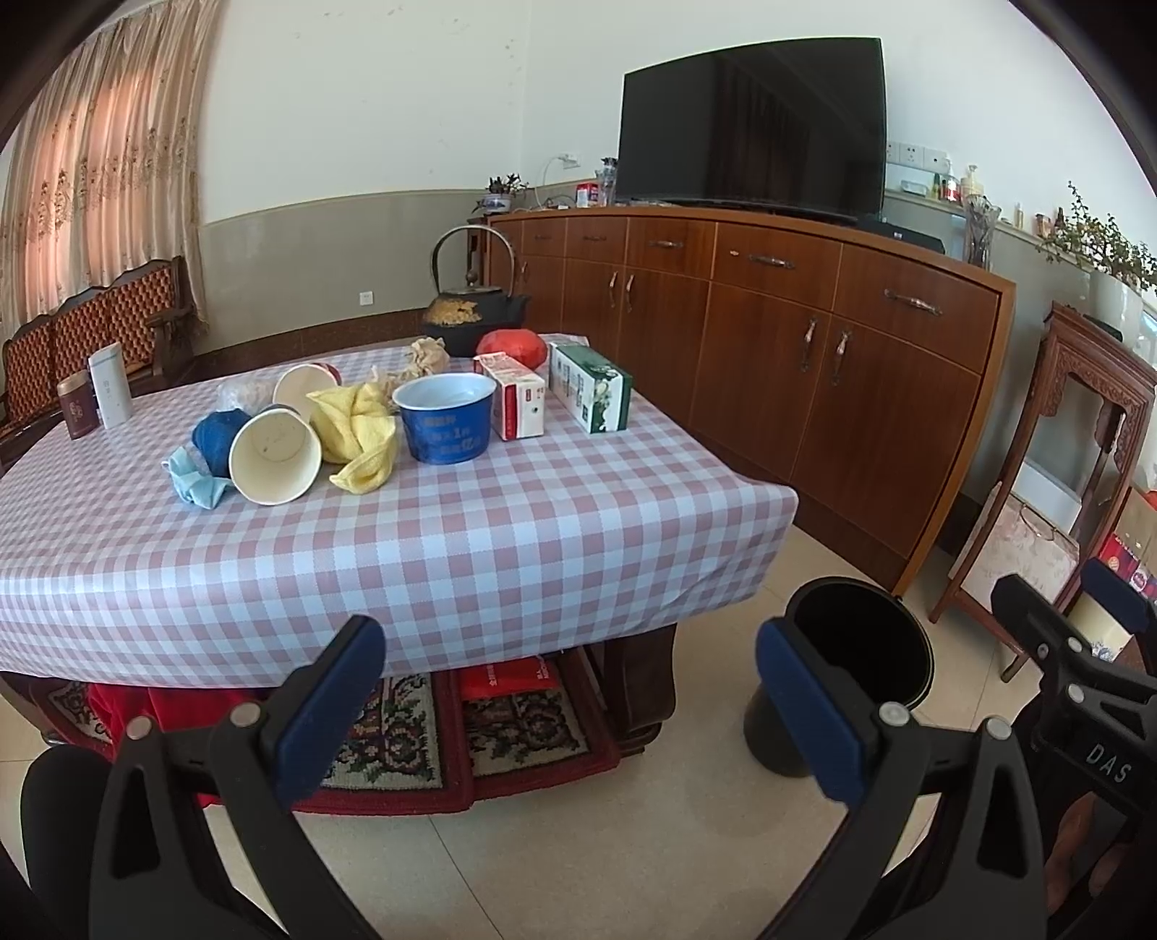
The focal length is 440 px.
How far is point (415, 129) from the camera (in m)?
1.882
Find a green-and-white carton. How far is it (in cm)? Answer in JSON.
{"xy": [588, 383], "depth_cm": 37.3}
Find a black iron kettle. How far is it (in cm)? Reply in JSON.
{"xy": [455, 318], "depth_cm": 54.1}
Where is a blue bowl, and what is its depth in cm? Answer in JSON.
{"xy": [443, 409], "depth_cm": 30.4}
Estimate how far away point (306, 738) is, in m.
0.062
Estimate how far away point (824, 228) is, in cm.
73.4
